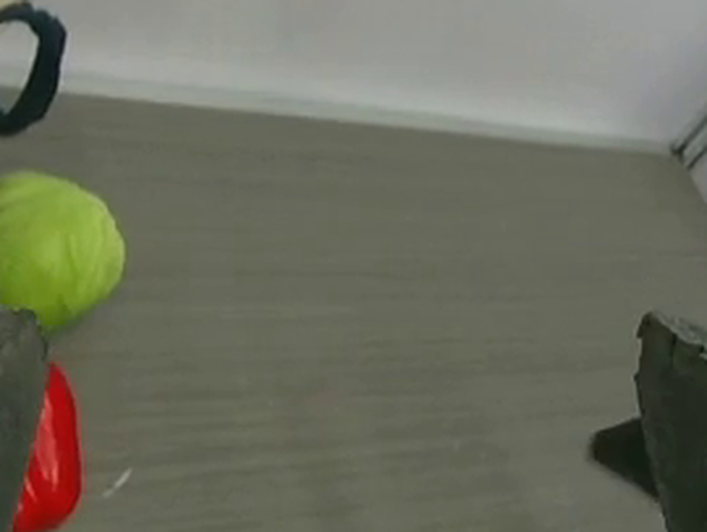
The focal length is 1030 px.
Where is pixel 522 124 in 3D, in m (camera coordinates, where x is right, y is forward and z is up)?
(0.169, 1.020, 0.142)

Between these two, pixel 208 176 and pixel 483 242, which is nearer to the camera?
pixel 208 176

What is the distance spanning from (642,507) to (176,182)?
41.1cm

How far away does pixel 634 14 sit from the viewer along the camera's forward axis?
0.956 metres

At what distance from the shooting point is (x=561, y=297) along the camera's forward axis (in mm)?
856

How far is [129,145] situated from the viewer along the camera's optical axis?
2.506ft

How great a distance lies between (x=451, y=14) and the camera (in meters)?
0.879

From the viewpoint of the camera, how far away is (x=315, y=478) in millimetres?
644

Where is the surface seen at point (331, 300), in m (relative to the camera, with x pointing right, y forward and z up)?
(-0.016, 0.747, -0.024)

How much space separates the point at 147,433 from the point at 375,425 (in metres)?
0.155

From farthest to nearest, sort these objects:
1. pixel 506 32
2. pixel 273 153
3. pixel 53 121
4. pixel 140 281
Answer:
pixel 506 32 > pixel 273 153 > pixel 53 121 > pixel 140 281

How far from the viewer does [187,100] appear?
0.824 m

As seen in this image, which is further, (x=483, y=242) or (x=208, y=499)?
(x=483, y=242)

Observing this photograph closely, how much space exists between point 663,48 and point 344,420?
0.553 m

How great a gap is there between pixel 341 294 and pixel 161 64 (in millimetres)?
241

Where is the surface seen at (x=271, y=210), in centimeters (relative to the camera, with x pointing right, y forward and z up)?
(-6.3, 78.3, 4.2)

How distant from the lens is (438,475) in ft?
2.243

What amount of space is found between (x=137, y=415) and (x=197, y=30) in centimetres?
32.9

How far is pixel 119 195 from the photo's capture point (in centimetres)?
72.9

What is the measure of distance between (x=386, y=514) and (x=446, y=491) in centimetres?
5.2

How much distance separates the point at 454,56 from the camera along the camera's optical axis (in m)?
0.923

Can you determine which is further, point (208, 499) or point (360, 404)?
point (360, 404)

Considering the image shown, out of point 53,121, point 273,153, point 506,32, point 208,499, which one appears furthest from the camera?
point 506,32
